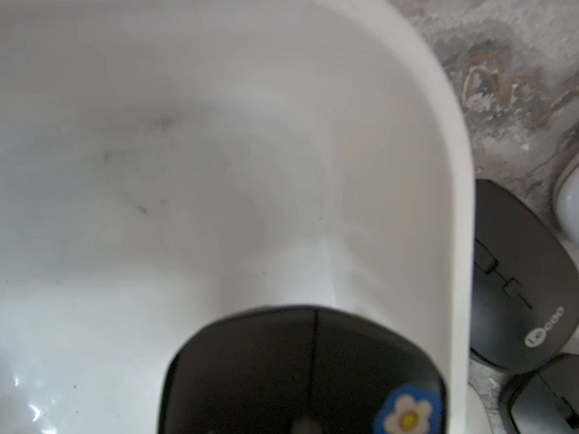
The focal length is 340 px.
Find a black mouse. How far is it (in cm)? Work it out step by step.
Pixel: (528, 287)
Opposite edges: (525, 371), (531, 211)
Apparent size = √((531 − 525)² + (371 − 211)²) = 160 px
Actual size ≈ 6.6 cm
Distance = focal length × actual size ÷ apparent size = 340 × 6.6 ÷ 160 = 14.0 cm
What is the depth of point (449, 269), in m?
0.09
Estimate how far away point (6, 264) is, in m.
0.12
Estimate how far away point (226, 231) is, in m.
0.13
